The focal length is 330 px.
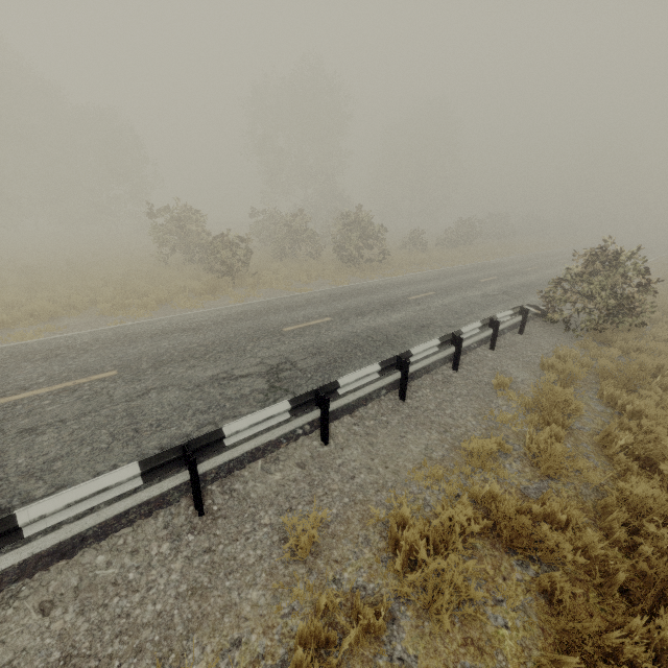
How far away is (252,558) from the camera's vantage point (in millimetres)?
3623

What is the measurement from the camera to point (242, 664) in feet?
9.16

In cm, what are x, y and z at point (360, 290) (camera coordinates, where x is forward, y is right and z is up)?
(1442, 115, 187)

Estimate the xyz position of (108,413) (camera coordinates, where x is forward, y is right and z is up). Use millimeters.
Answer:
(5578, -3774, -1334)

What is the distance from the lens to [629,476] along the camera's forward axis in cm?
473

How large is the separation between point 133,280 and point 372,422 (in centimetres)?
1463

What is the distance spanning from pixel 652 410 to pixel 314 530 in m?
6.26

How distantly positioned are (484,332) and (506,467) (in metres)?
5.78

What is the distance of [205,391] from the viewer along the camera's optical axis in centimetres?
632

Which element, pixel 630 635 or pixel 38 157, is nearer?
pixel 630 635

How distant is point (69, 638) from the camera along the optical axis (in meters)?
2.93

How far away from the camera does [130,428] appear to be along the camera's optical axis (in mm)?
5273

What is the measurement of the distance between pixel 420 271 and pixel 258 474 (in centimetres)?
1791

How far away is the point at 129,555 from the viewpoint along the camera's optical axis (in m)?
3.60

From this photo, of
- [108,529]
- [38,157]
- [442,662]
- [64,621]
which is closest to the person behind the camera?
[442,662]

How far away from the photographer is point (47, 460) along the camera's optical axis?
458cm

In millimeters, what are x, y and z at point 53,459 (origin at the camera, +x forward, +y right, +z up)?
(4605, -3864, -1734)

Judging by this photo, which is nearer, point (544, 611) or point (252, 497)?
point (544, 611)

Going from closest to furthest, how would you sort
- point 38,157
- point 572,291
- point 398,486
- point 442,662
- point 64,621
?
point 442,662, point 64,621, point 398,486, point 572,291, point 38,157

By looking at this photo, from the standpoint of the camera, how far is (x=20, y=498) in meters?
4.02

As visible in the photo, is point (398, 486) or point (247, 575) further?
point (398, 486)
